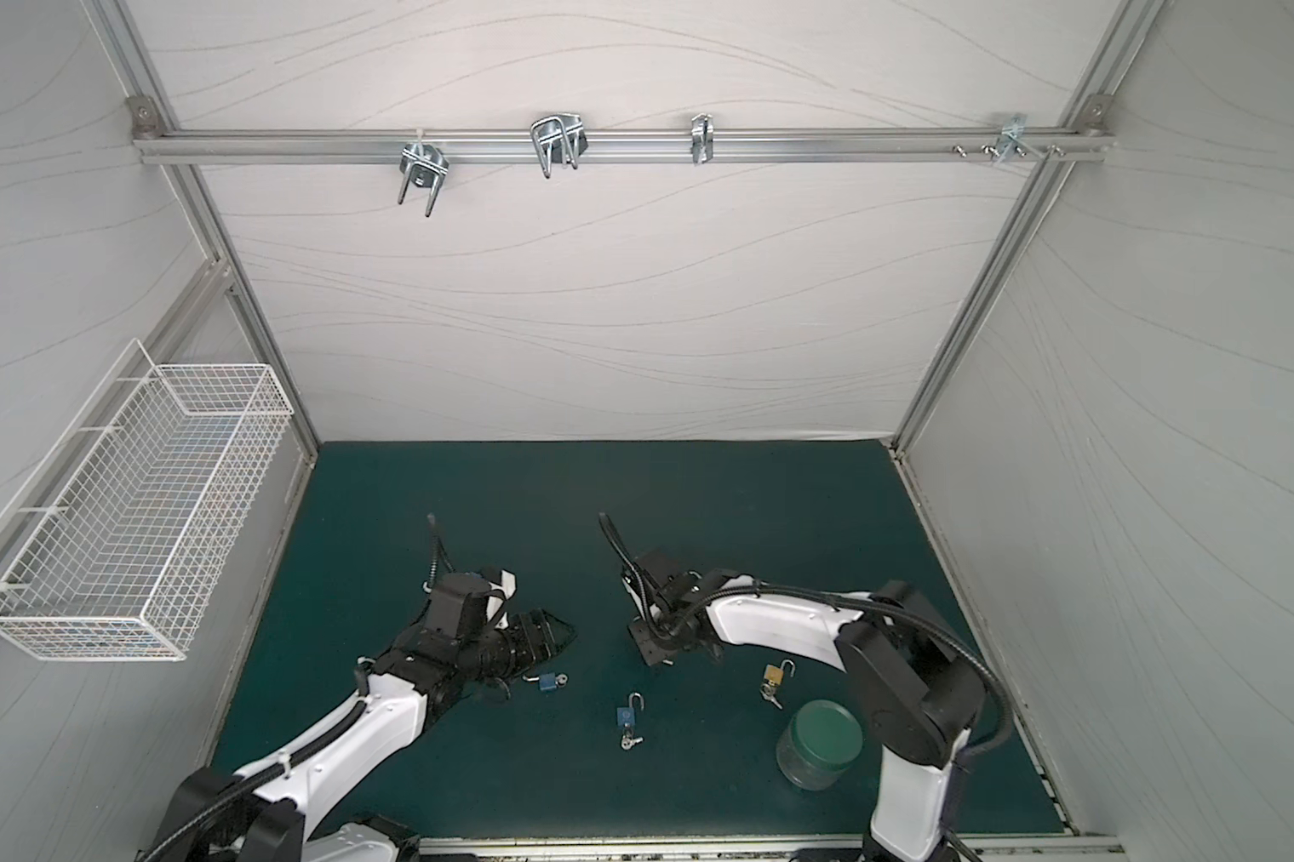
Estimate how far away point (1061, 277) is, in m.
0.883
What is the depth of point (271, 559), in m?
1.119
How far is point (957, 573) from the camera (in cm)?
111.9
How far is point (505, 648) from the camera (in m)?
0.749
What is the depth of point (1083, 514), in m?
0.833
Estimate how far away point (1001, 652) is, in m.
1.012
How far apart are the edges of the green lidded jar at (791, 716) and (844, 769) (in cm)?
8.4
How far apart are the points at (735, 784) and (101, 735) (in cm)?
77.5
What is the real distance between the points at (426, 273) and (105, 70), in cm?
43.3
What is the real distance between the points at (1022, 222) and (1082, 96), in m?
0.161
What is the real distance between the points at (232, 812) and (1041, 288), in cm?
116.7
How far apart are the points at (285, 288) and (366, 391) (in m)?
0.230
